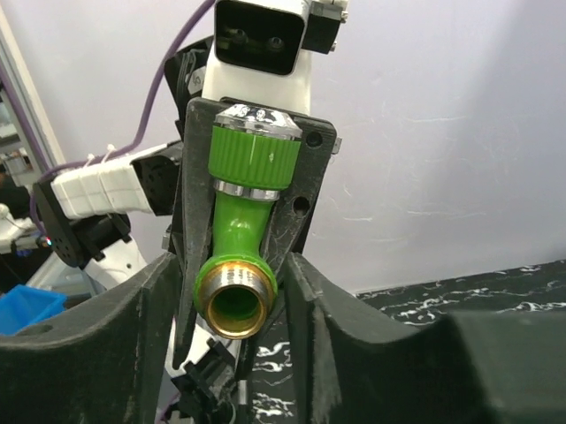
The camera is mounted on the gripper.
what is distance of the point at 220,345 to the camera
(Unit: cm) 52.0 centimeters
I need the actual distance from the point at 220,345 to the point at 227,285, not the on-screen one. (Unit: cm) 43.4 centimeters
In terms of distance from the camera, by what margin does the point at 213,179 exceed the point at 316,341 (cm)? 9.6 centimeters
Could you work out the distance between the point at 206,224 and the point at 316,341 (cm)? 10.9 centimeters
